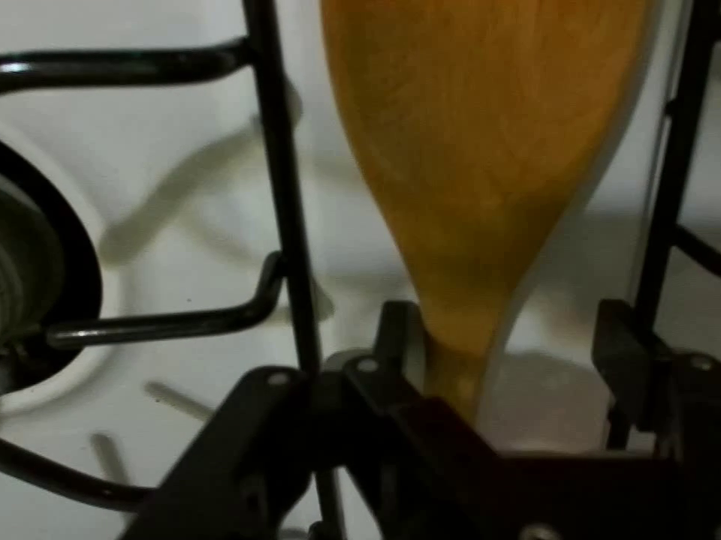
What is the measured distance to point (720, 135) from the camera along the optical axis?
16.7cm

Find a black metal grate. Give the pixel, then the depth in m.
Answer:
(673, 180), 0.150 m

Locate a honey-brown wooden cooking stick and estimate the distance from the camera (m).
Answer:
(479, 142), 0.144 m

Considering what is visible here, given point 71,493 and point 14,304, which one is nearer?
point 71,493

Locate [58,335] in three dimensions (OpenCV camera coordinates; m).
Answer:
(-0.068, 0.015, 0.129)

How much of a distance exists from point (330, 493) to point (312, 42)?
15.2cm

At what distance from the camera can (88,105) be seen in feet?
0.51

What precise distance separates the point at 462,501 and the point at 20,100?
152mm

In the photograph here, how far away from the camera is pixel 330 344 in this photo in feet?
0.56

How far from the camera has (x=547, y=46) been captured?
134 mm

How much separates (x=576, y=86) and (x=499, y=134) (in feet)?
0.07

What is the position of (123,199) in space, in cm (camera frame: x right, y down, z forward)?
(-7.0, -2.1, 16.8)

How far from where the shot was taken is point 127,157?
0.534 feet

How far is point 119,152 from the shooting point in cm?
16.2

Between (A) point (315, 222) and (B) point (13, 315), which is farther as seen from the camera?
(B) point (13, 315)

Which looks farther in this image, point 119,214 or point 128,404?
point 128,404

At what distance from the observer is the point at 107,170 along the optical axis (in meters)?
0.16

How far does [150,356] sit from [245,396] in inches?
3.86

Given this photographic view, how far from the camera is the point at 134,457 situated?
218 mm
